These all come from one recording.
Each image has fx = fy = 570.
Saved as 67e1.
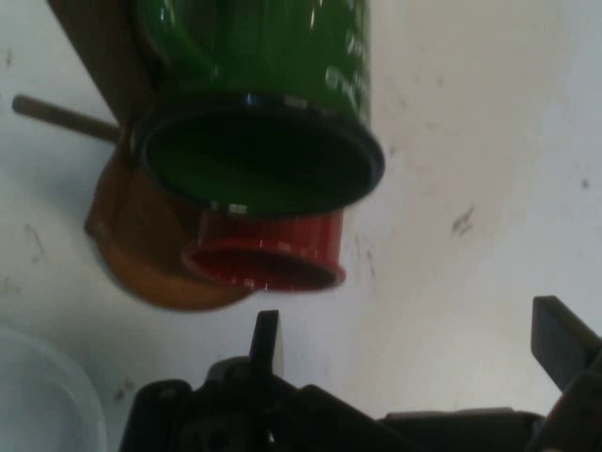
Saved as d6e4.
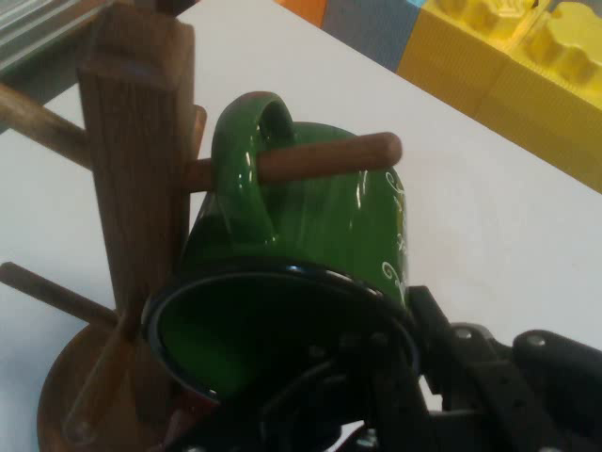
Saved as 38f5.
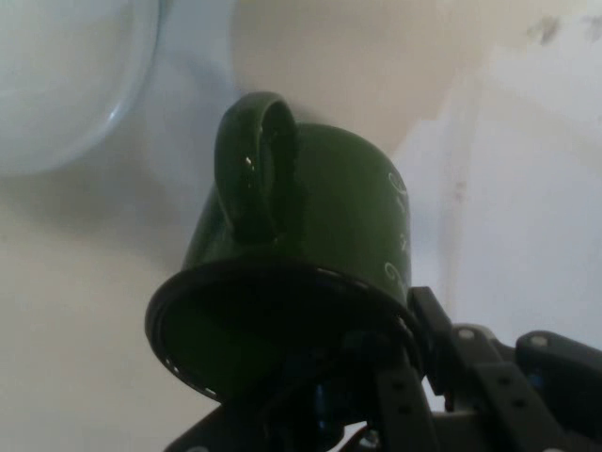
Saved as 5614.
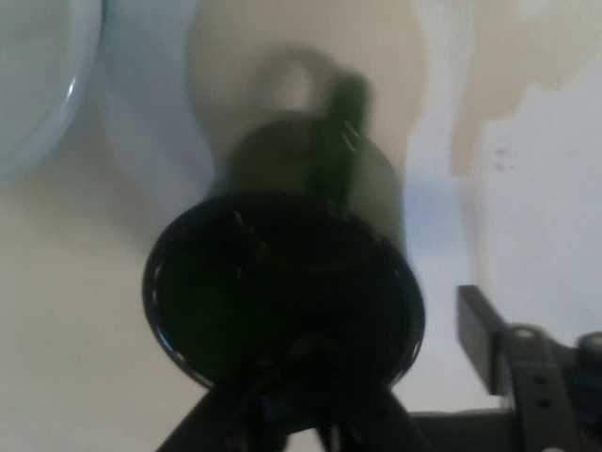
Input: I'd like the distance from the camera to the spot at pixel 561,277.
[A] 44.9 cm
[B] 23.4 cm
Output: [B] 23.4 cm
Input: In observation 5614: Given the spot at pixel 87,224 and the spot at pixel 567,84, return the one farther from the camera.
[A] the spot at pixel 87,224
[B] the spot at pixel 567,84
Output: [A] the spot at pixel 87,224
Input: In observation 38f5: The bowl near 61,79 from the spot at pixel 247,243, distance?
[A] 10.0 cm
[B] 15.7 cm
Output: [B] 15.7 cm
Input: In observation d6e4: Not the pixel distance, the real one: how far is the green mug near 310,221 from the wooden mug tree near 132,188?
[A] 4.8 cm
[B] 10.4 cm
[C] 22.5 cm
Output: [A] 4.8 cm
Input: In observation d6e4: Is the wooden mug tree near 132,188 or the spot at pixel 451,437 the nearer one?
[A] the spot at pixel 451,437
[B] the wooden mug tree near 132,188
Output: [A] the spot at pixel 451,437
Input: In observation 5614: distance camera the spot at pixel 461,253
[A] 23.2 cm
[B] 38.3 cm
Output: [A] 23.2 cm
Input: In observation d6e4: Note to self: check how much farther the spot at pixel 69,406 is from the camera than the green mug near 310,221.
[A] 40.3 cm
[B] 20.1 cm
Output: [B] 20.1 cm
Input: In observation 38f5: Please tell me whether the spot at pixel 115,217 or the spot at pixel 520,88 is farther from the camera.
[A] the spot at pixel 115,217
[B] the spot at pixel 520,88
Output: [A] the spot at pixel 115,217
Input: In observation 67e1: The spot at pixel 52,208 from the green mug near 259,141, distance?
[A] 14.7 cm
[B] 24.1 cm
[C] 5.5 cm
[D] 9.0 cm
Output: [B] 24.1 cm
